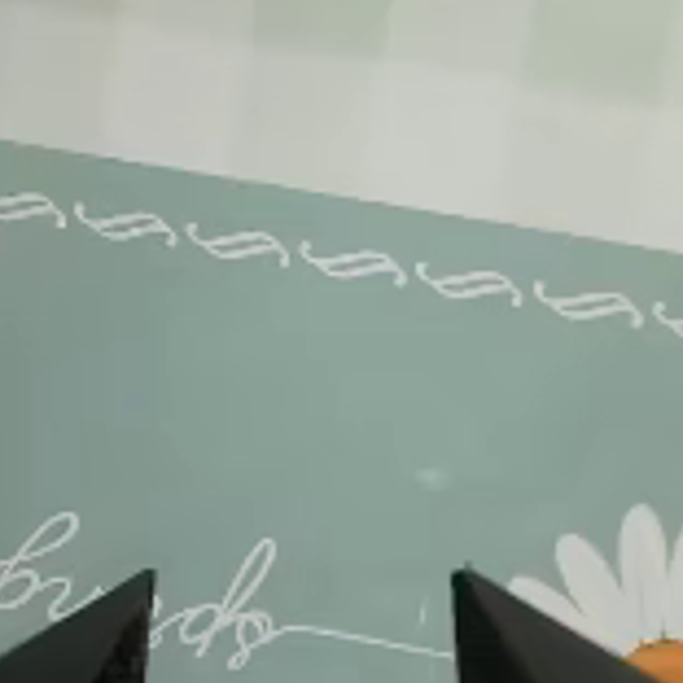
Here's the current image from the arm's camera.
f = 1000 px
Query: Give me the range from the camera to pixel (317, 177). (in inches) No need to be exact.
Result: 12 in
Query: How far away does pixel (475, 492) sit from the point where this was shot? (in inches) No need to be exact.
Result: 12 in
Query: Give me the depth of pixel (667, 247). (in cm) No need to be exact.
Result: 30 cm
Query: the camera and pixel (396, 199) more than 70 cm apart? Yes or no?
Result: No
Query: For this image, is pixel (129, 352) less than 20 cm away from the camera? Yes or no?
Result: No
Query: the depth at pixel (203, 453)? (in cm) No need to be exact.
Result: 31 cm
